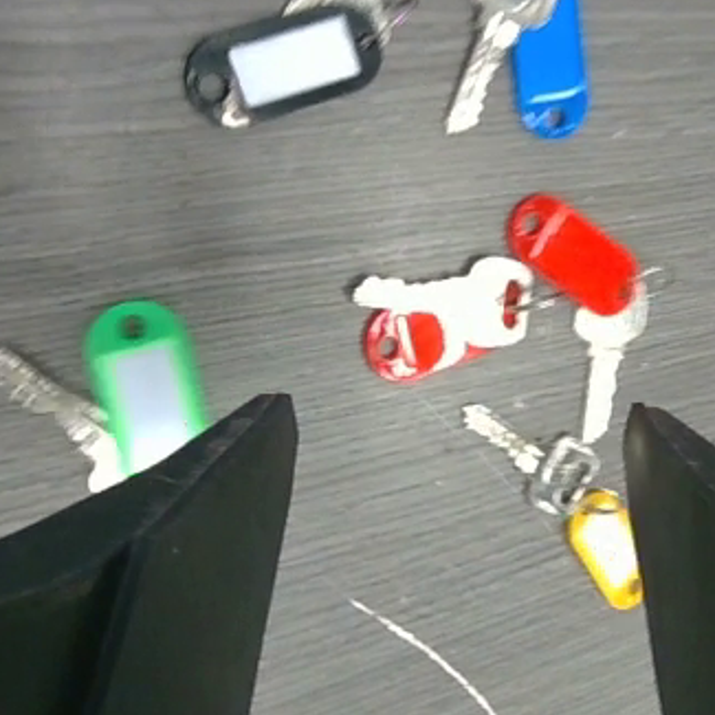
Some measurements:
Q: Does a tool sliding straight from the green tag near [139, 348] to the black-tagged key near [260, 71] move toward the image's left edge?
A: no
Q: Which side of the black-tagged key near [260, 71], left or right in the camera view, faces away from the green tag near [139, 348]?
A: right
